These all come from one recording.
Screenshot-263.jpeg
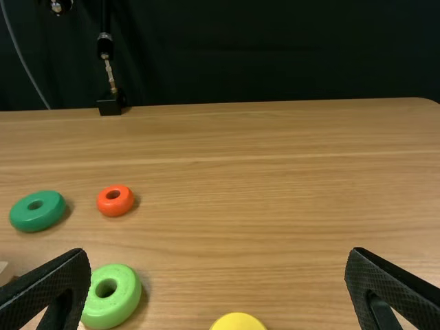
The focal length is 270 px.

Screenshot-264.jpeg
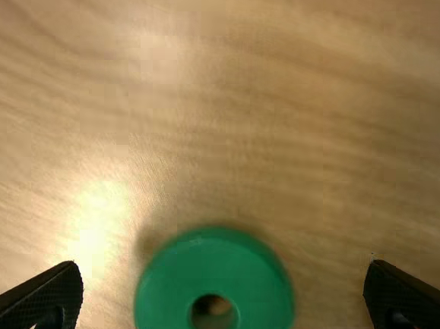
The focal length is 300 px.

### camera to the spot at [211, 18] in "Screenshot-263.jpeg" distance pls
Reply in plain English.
Its depth is about 0.594 m.

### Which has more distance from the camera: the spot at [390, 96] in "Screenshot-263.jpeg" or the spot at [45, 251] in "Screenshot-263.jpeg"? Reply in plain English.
The spot at [390, 96] in "Screenshot-263.jpeg", it's more distant.

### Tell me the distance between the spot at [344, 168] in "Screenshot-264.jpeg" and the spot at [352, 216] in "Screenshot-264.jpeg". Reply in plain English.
Looks like 0.019 m.

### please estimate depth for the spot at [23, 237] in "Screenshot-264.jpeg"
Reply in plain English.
The depth is 0.124 m.

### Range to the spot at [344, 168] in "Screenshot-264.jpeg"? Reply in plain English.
The spot at [344, 168] in "Screenshot-264.jpeg" sits about 0.116 m away.

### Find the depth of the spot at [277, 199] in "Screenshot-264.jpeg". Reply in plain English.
It's 0.117 m away.

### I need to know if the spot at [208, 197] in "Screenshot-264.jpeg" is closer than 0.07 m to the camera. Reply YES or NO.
NO.

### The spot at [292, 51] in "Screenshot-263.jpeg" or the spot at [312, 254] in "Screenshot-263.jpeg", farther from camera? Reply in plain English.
That's the spot at [292, 51] in "Screenshot-263.jpeg".

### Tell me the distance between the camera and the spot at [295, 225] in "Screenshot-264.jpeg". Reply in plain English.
0.117 m, roughly.

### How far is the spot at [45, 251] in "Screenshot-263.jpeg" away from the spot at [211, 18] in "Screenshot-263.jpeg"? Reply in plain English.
That's roughly 0.553 m.

